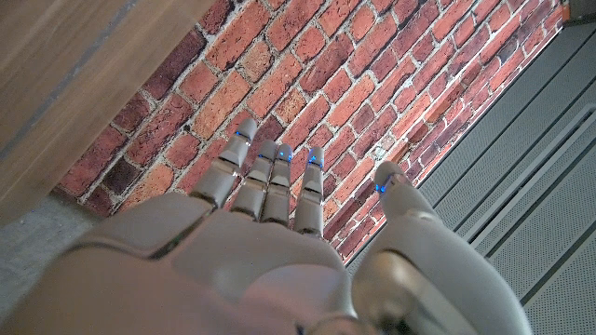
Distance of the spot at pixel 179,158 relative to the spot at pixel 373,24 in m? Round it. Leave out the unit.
0.67
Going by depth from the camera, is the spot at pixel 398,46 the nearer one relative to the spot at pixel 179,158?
no
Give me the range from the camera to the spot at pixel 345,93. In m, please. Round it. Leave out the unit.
0.66
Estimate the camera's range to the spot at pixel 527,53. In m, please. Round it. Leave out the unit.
0.85
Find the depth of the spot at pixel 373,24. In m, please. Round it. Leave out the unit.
0.62
